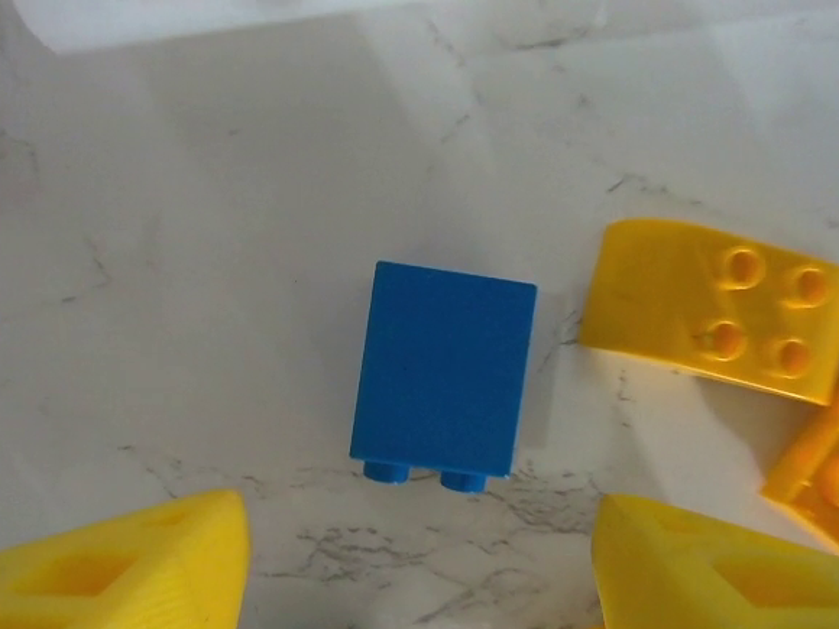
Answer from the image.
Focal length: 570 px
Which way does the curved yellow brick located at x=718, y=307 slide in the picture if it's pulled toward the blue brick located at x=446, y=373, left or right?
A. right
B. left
B.
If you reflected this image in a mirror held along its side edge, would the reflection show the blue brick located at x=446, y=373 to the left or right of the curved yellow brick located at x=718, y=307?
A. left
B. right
B.
